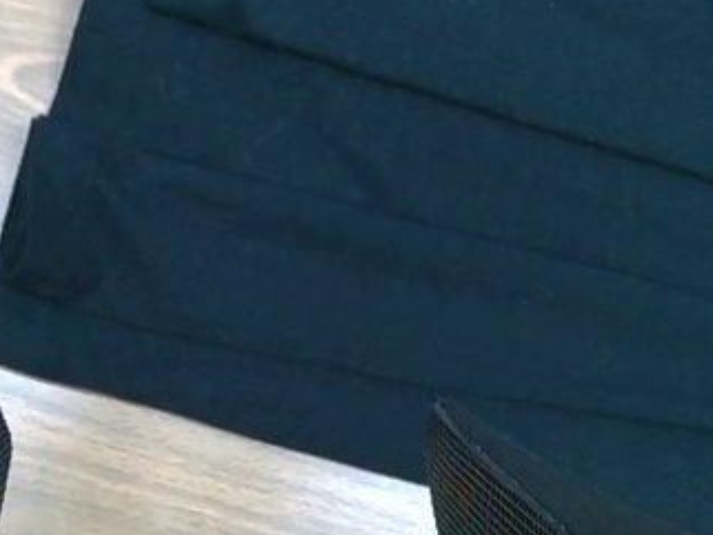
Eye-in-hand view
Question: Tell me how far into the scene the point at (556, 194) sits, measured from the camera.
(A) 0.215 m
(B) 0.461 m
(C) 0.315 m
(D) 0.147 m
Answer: (C)

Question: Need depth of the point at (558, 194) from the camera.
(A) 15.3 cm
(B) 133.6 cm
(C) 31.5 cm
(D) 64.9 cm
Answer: (C)

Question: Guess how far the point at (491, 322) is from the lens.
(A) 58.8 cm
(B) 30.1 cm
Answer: (B)

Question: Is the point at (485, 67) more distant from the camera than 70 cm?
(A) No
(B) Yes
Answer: (A)

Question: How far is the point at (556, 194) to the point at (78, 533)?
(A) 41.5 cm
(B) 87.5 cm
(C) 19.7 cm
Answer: (C)

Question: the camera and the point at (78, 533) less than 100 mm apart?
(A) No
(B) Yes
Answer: (A)

